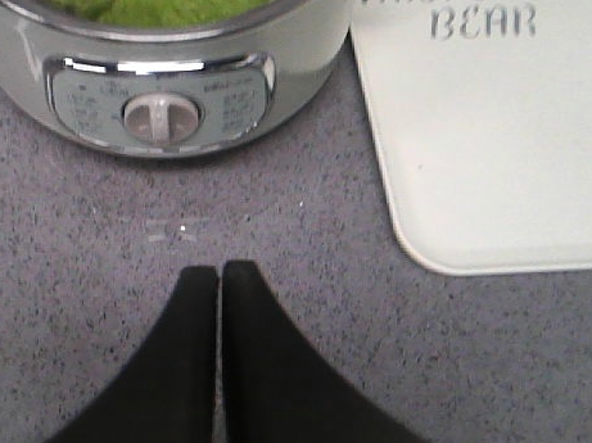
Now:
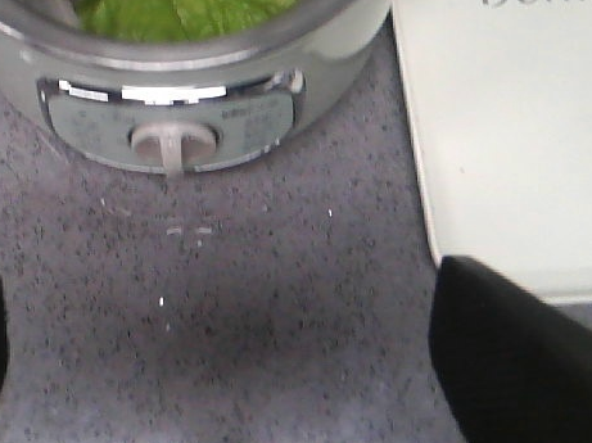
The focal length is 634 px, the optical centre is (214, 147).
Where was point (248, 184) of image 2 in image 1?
[228, 178]
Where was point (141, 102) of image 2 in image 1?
[134, 72]
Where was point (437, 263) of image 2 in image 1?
[400, 243]
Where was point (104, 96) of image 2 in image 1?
[102, 69]
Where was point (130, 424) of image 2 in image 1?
hidden
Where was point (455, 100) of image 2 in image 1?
[411, 110]
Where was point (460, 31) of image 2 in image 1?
[413, 54]
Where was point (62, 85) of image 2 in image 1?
[66, 62]
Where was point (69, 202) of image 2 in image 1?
[63, 192]
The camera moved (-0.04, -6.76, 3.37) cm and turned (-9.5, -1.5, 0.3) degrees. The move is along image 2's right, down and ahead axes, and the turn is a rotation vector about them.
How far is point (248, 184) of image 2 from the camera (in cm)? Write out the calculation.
Match in image 1: (228, 178)
Lens distortion: small
With the camera's turn undone = (228, 178) rotated by (9.5, 1.5, -0.3) degrees = (245, 72)
Disparity in y = 72 - 184 = -112 px
Pixels from centre = 72 - 147 = -75 px
Depth = (focal length * move down - pixels from centre * move ahead) / disparity = (634 * (-6.76) - (-75) * 3.37) / (-112) = (-4285.84 - (-252.75)) / (-112) = -4033.09 / (-112) = 36.0 cm
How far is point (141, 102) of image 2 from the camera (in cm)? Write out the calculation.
Match in image 1: (134, 72)
Lens distortion: small
With the camera's turn undone = (134, 72) rotated by (9.5, 1.5, -0.3) degrees = (148, -37)
Disparity in y = -37 - 102 = -139 px
Pixels from centre = -37 - 147 = -184 px
Depth = (focal length * move down - pixels from centre * move ahead) / disparity = (634 * (-6.76) - (-184) * 3.37) / (-139) = (-4285.84 - (-620.08)) / (-139) = -3665.76 / (-139) = 26.4 cm
